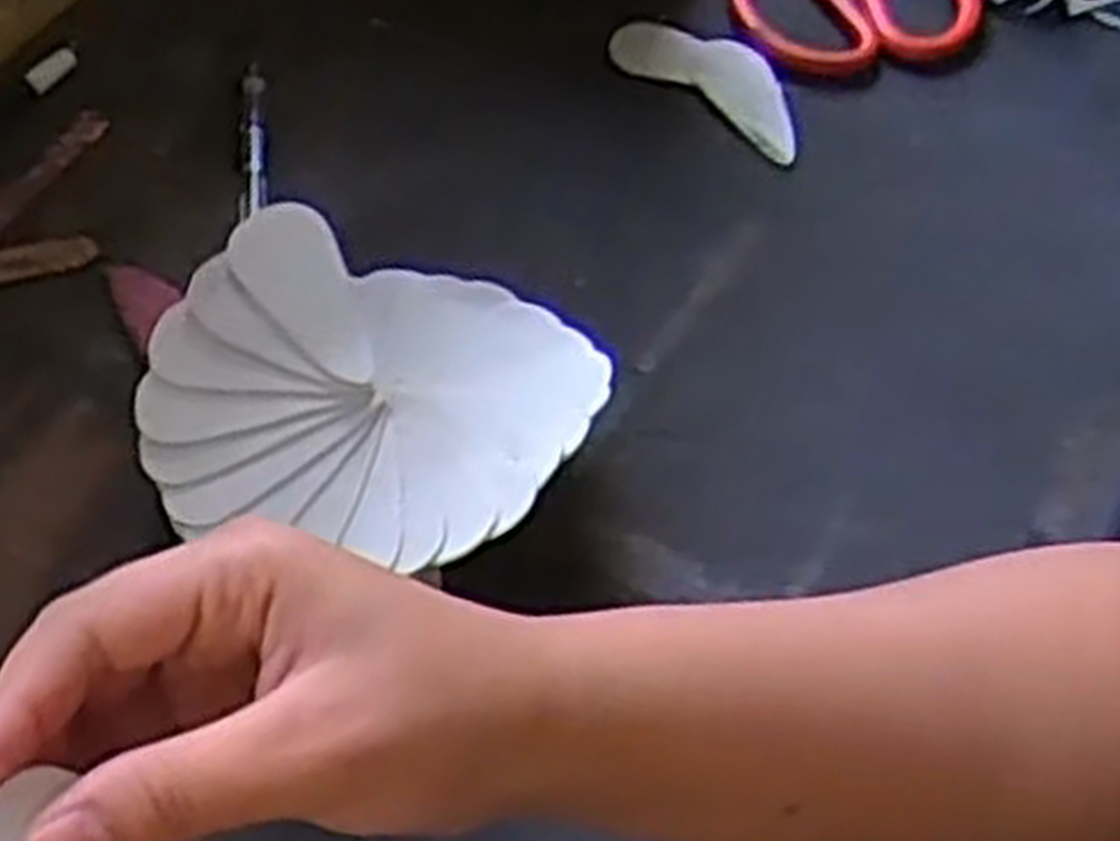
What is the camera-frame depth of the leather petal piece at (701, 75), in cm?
60.1
